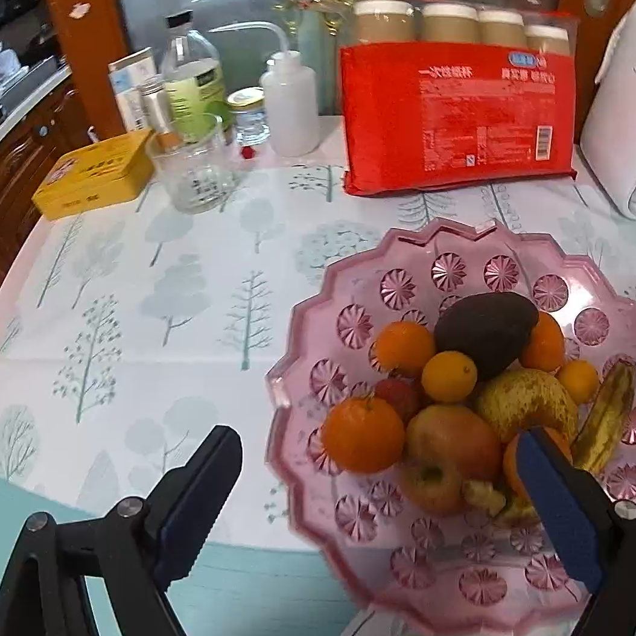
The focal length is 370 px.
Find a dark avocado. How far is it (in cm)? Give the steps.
Location: (489, 326)
Edge pixels: (454, 303), (521, 352)
Span in pixels = √((521 − 454)² + (352 − 303)²) = 83 px
Real span ≈ 5.2 cm
Depth = focal length × real span / span in pixels = 370 × 5.2 / 83 = 23.2 cm
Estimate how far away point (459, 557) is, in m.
0.185
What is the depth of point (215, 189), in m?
0.347
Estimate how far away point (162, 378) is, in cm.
26.4
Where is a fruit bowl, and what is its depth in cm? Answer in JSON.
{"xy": [458, 574], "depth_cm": 17.2}
